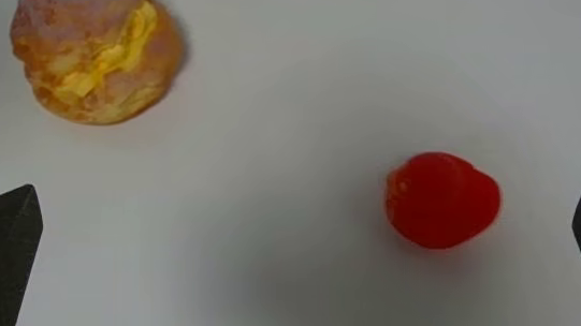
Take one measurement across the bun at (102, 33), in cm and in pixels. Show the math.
Actual size ≈ 6.8 cm
Endpoints: (29, 82), (153, 0)
Size in the image = √((153 - 29)² + (82 - 0)²) = 149 px
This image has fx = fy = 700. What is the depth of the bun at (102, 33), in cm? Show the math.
Distance = focal length × actual size / size in the image = 700 × 6.8 / 149 = 31.9 cm
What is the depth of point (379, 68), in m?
0.364
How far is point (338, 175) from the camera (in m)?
0.343
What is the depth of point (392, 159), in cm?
34.6
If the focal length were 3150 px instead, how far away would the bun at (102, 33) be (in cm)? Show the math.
Distance = focal length × actual size / size in the image = 3150 × 6.8 / 149 = 143.8 cm
